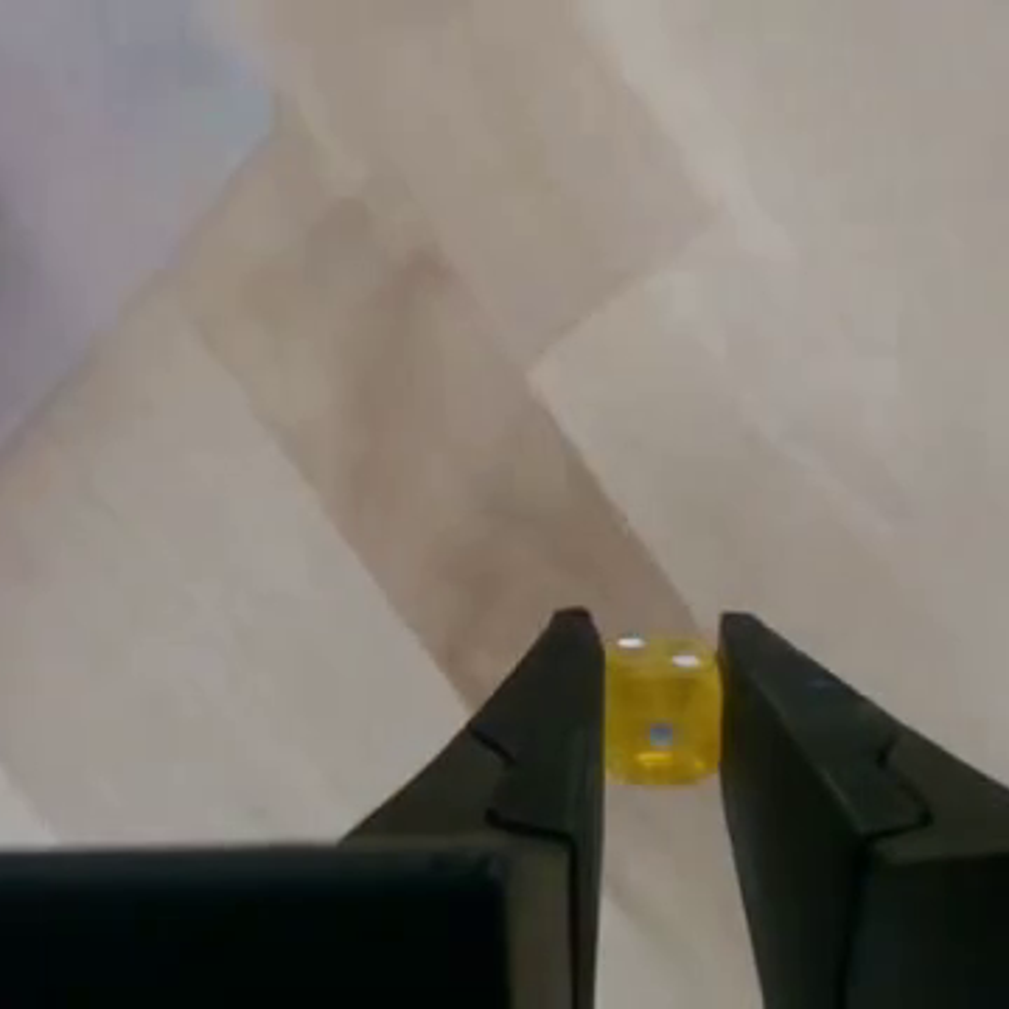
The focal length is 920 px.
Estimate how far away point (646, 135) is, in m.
0.167
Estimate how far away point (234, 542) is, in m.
0.181
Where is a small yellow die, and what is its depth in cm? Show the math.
Position in the image: (662, 710)
Edge pixels: (662, 637), (662, 783)
Size in the image = 783 - 637 = 146 px
True size ≈ 1.6 cm
Distance from the camera = focal length * true size / size in the image = 920 * 1.6 / 146 = 10.1 cm
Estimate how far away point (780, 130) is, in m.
0.165
